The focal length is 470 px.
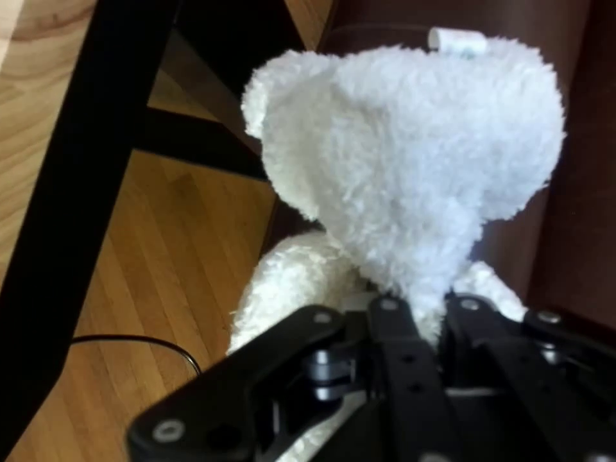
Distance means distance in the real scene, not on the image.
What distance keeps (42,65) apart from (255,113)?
0.275 feet

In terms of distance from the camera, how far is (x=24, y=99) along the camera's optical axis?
0.168m

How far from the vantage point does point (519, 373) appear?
3.62 inches

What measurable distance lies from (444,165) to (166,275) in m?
0.981

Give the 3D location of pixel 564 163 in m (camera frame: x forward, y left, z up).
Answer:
(0.373, -0.204, 0.054)

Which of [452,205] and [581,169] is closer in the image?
[452,205]

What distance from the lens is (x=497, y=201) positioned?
135 mm

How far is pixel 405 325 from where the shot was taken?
11.5 centimetres

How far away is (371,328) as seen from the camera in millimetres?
115

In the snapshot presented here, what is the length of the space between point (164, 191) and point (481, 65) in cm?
98.8

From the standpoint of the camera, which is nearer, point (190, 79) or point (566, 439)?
point (566, 439)

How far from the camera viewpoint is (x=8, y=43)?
157 millimetres

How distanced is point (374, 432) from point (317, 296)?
63 mm

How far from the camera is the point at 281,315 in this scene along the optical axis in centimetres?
14.4

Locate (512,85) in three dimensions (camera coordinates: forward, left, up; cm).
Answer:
(12.6, -5.5, 3.9)

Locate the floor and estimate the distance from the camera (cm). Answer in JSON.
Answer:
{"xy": [155, 256], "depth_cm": 104.1}

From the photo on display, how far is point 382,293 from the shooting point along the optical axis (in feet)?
0.443

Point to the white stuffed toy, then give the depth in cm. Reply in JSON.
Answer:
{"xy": [412, 142], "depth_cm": 12.1}

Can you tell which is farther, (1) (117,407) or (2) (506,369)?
(1) (117,407)
